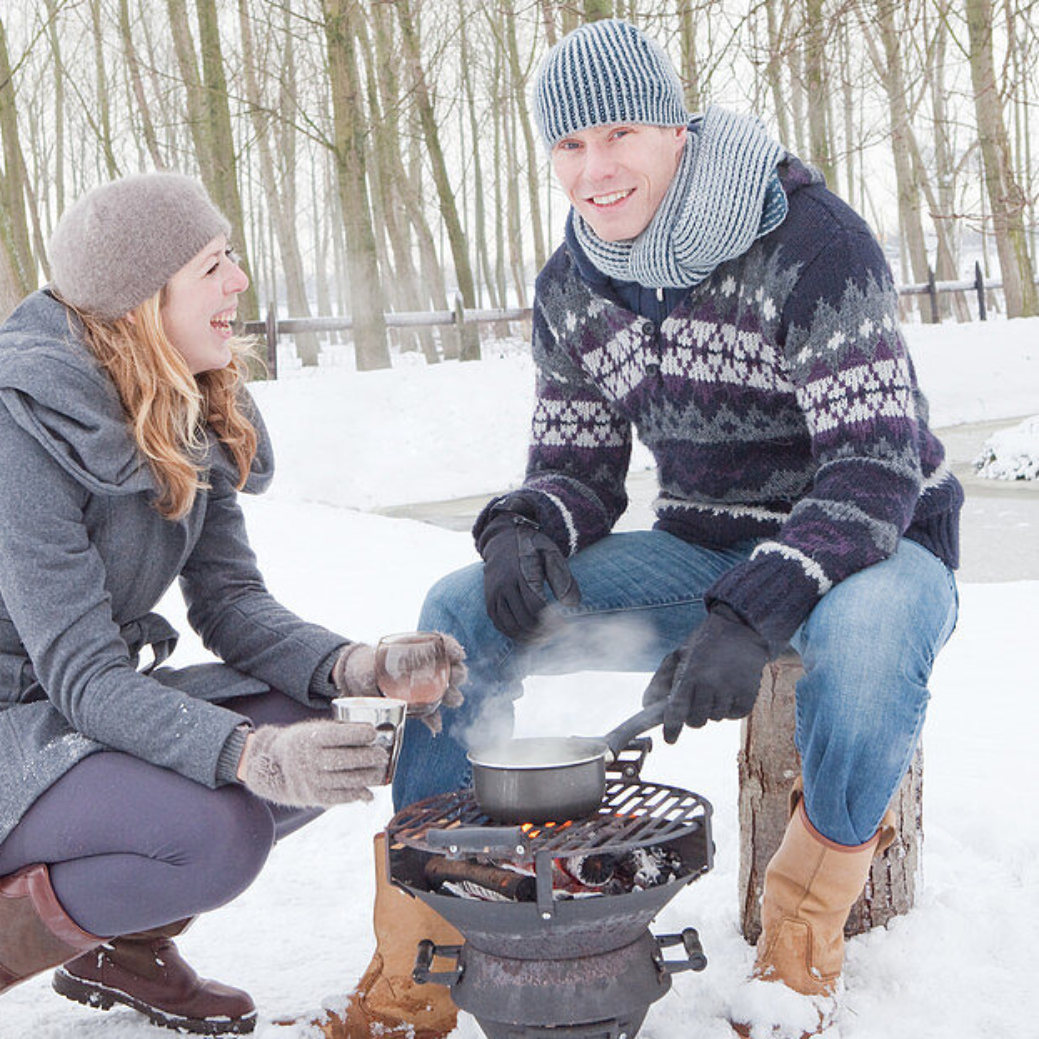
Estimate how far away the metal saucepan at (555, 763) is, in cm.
211.1
